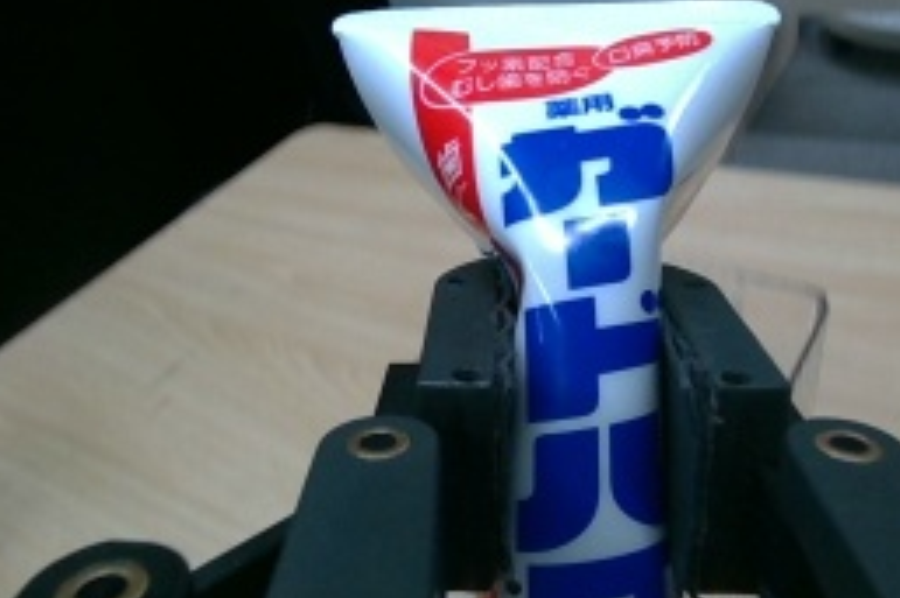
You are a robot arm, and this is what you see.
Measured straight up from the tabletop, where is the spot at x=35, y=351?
about 0.0 cm

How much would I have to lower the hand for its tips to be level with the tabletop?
about 19.8 cm

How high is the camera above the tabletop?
about 27.2 cm

